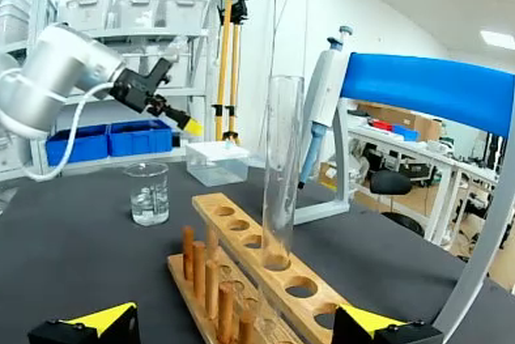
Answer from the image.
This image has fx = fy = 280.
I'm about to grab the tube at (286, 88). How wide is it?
about 0.8 inches
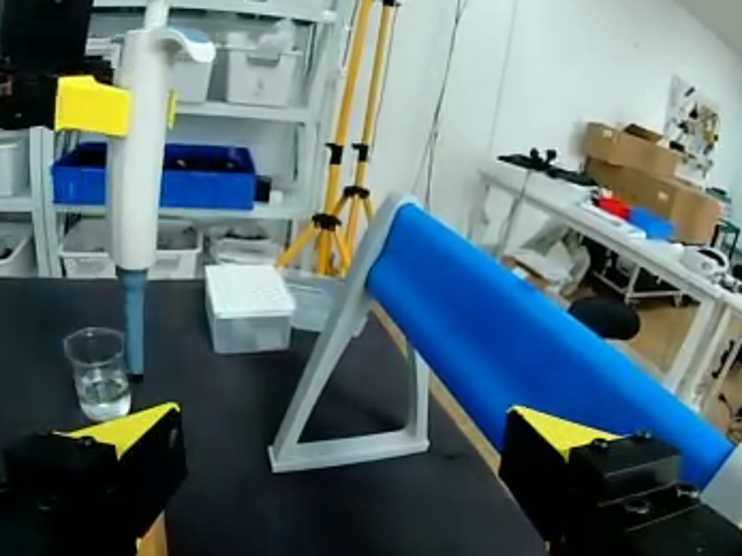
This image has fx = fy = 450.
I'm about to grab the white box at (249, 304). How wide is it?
about 4.2 inches
